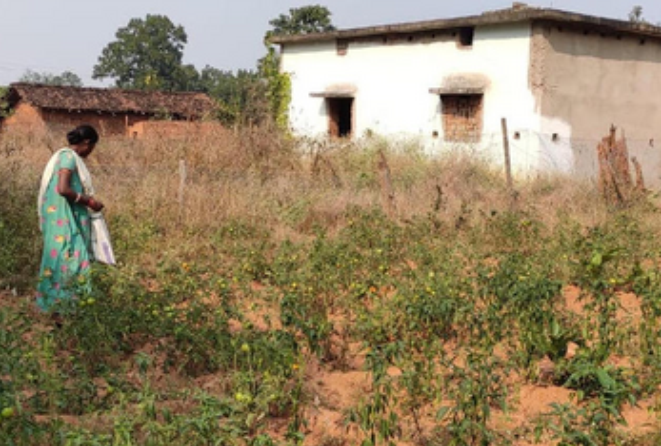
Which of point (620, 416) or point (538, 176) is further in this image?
point (538, 176)

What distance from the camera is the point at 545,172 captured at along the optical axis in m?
13.6

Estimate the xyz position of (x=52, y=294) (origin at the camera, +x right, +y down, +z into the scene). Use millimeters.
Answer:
(-1854, 475, 5277)

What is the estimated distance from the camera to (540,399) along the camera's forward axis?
4269 millimetres

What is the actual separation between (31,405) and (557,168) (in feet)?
38.7

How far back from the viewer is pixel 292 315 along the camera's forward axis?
4.42 meters

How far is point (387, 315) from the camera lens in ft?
17.0

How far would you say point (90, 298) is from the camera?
176 inches

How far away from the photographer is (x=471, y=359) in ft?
12.0

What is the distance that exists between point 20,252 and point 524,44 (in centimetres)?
1000

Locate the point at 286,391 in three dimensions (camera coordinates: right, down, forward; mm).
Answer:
(-221, 886, 4028)

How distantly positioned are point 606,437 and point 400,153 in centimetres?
1288

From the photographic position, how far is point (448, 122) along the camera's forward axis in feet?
50.4

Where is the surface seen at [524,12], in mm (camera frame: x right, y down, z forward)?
(3539, -3829, 13252)

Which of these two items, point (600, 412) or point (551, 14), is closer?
point (600, 412)

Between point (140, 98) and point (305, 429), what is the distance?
80.2 ft

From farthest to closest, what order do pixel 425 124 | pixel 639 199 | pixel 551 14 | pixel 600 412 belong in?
pixel 425 124 > pixel 551 14 > pixel 639 199 > pixel 600 412

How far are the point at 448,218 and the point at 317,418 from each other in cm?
539

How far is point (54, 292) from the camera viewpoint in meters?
5.28

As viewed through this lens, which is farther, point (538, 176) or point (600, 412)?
point (538, 176)

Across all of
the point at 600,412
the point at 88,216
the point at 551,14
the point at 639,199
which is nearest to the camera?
the point at 600,412

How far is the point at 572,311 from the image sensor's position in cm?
549

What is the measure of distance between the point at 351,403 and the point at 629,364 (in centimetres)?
183
